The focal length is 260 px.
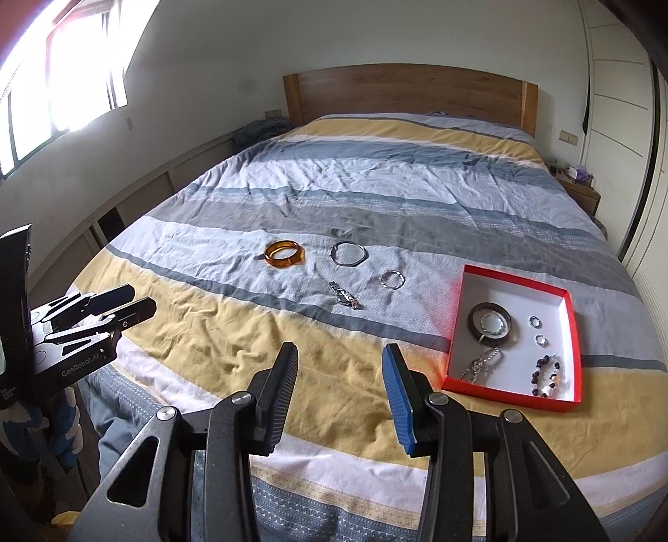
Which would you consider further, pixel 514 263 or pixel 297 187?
pixel 297 187

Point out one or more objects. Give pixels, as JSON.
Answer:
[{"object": "silver bangle", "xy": [349, 253]}, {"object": "small ring bracelet", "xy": [393, 279]}, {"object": "red box", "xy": [573, 329]}, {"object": "amber bangle", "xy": [285, 254]}]

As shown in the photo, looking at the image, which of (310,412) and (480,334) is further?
(480,334)

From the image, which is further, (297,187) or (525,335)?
(297,187)

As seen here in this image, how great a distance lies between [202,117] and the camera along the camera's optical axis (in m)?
1.405

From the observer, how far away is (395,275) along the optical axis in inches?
17.23

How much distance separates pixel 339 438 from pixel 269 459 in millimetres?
83

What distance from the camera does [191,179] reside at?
1534 mm

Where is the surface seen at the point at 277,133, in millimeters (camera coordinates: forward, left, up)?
(1710, 483, 1172)

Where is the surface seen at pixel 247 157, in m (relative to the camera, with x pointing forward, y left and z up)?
(1.168, 0.483, 0.663)

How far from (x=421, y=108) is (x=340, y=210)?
137.9 cm

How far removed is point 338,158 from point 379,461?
103.3cm

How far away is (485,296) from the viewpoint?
373mm

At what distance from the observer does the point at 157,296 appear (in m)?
0.445

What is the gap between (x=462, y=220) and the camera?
55.1 cm

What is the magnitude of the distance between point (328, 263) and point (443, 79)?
5.421ft

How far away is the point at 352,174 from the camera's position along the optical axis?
2.698ft

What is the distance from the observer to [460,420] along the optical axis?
0.209 feet
